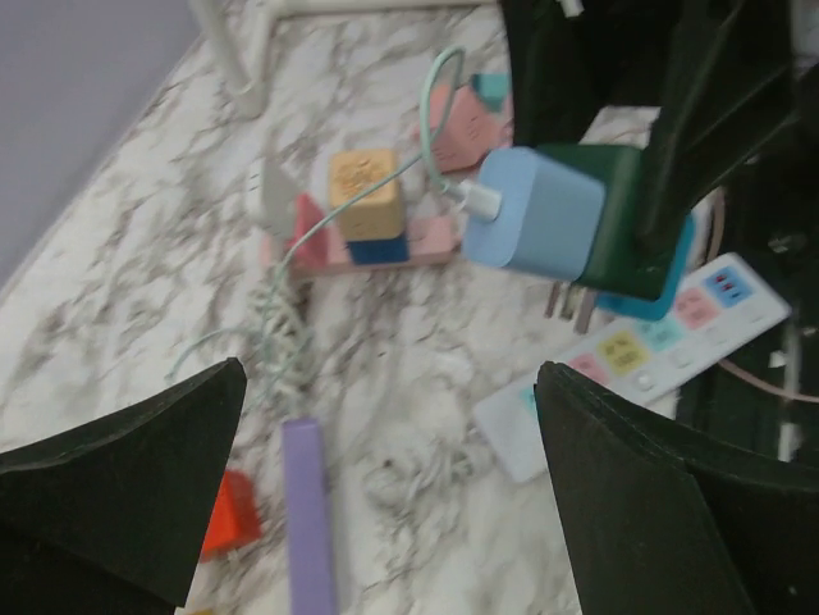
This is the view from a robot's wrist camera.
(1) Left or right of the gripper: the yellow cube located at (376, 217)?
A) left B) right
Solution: A)
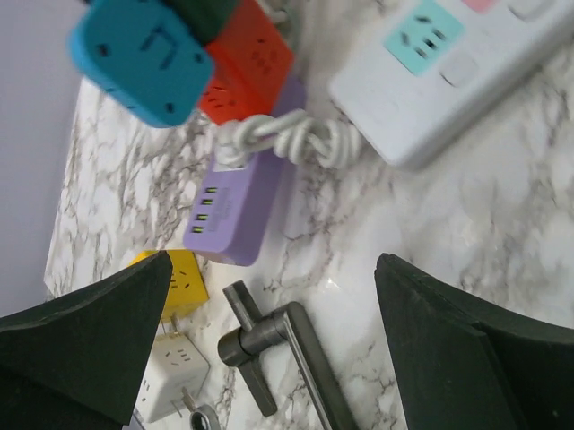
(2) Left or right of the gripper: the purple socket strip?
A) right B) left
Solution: B)
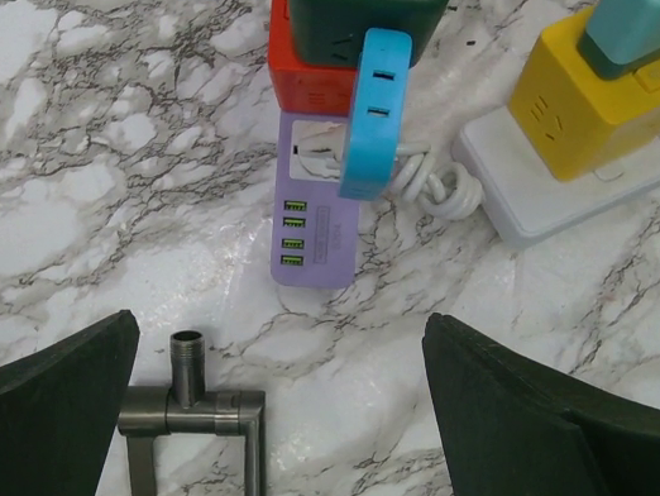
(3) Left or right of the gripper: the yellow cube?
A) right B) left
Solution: A)
